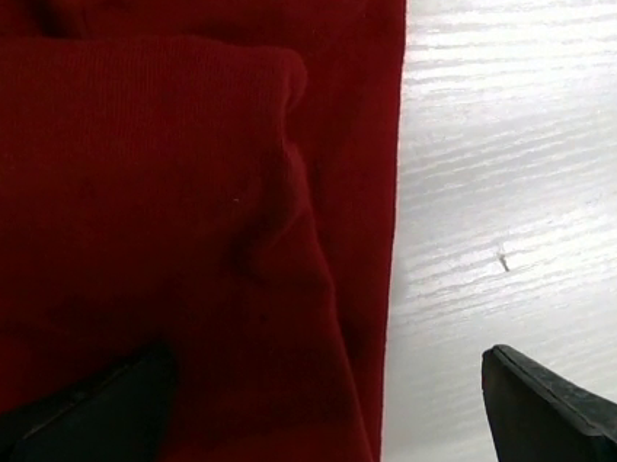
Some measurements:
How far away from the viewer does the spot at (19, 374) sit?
It's roughly 13.7 cm from the lens.
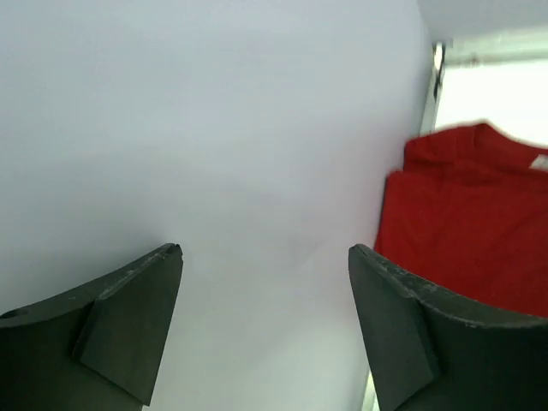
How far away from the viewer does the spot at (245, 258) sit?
It's roughly 20.5 cm from the lens.
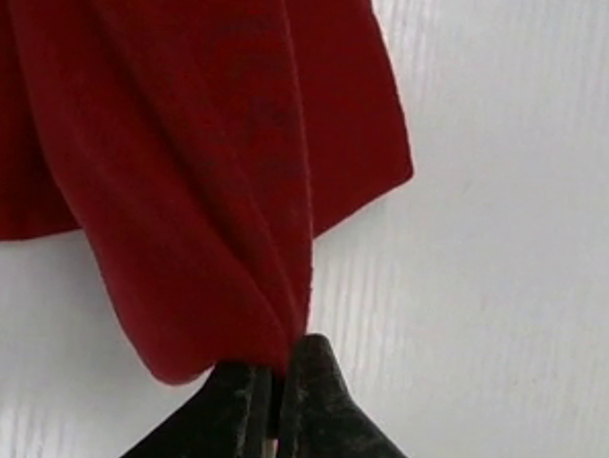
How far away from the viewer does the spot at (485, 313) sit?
It's roughly 29.1 cm from the lens.
